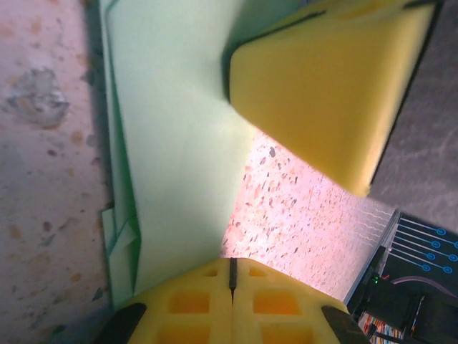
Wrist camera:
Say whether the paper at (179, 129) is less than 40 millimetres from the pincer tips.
No.
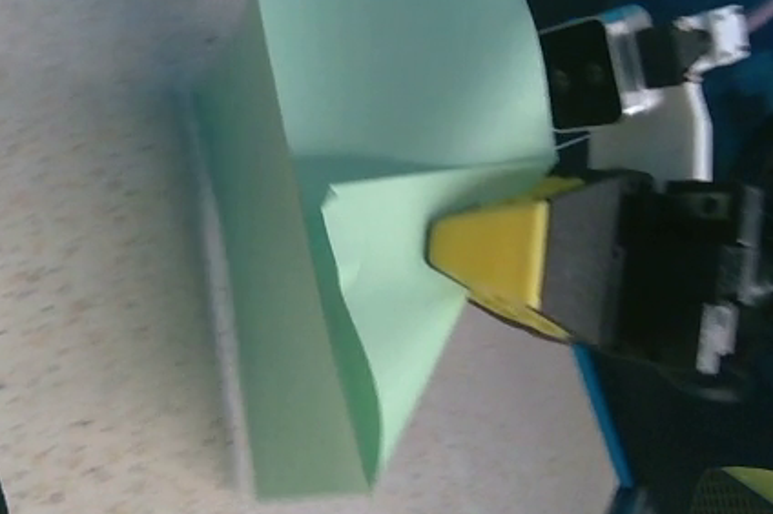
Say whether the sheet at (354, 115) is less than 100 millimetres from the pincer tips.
No.
